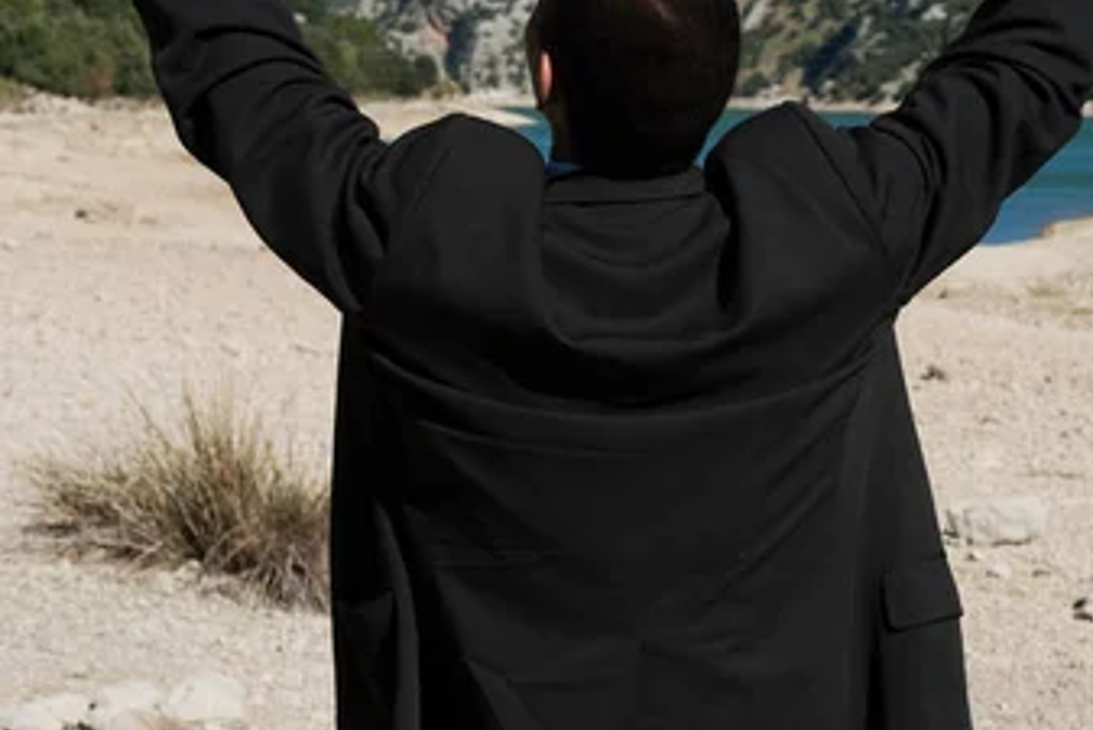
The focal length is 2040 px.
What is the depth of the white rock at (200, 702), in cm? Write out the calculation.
Endpoints: (163, 703), (246, 709)
True span ≈ 24.7 cm
Span in pixels = √((246 - 163)² + (709 - 703)²) = 83 px
Depth = focal length · true span / span in pixels = 2040 · 24.7 / 83 = 607.1 cm
